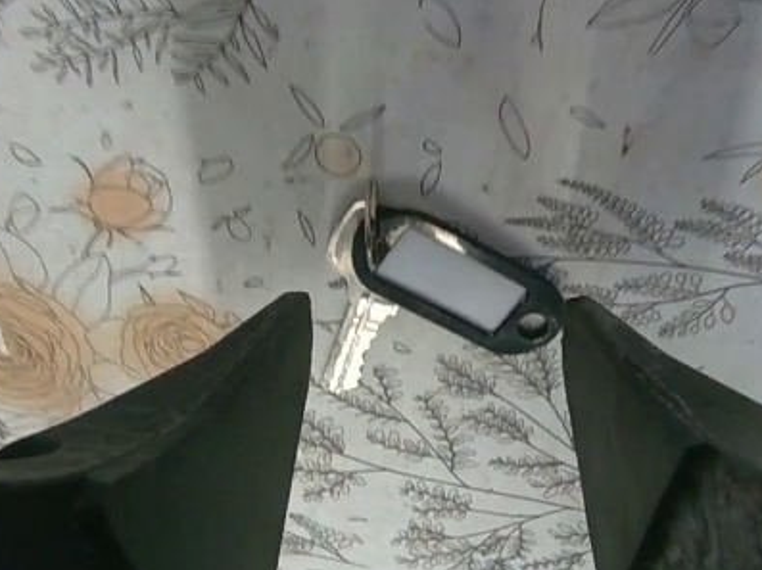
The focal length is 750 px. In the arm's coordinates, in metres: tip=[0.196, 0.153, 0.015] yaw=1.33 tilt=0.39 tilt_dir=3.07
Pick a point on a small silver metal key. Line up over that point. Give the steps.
Small silver metal key: pixel (357, 338)
Where the gripper would land: (439, 279)
Error right in the picture ≈ -0.019 m
Error up in the picture ≈ -0.017 m
Picture right, in the arm's axes = (cos(yaw), sin(yaw)) = (cos(1.33), sin(1.33)) = (0.238, 0.971)
Picture up, in the arm's axes = (-sin(yaw), cos(yaw)) = (-0.971, 0.238)
Move = error right × picture right + error up × picture up = -0.019 × (0.238, 0.971) + (-0.017) × (-0.971, 0.238) = (0.012, -0.022) m
New position = tip + move = (0.196, 0.153) + (0.012, -0.022) = (0.208, 0.131) m
Distance to move = √(0.012² + (-0.022)²) = 0.025 m
Lined up to begin with (within 0.02 m)? 0.025 ≥ 0.02, so no
